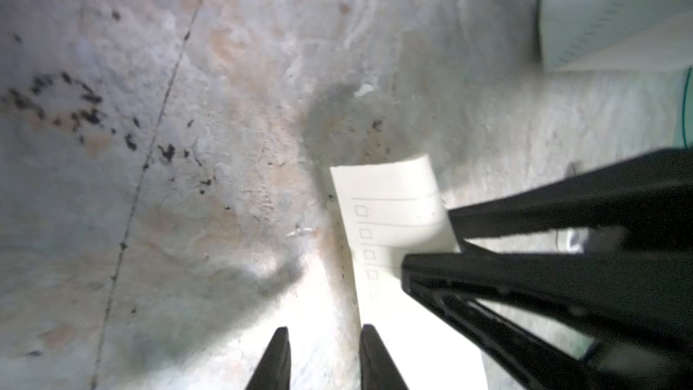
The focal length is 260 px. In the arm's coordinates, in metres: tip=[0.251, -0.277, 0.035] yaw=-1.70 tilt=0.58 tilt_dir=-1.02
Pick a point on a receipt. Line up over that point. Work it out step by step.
Receipt: at (391, 209)
Spot straight below the gripper: (298, 298)
Error right in the image: about 0.028 m
Error up in the image: about 0.042 m
Image right, in the arm's axes = (cos(yaw), sin(yaw)) = (cos(-1.70), sin(-1.70)) = (-0.129, -0.992)
Image up, in the arm's axes = (-sin(yaw), cos(yaw)) = (0.992, -0.129)
Move = error right * image right + error up * image up = 0.028 * (-0.129, -0.992) + 0.042 * (0.992, -0.129) = (0.038, -0.033) m
Goal = tip + move = (0.251, -0.277) + (0.038, -0.033) = (0.289, -0.310) m
Distance to move = sqrt(0.038^2 + (-0.033)^2) = 0.050 m
Lined up to begin with (within 0.02 m)? 0.050 >= 0.02, so no
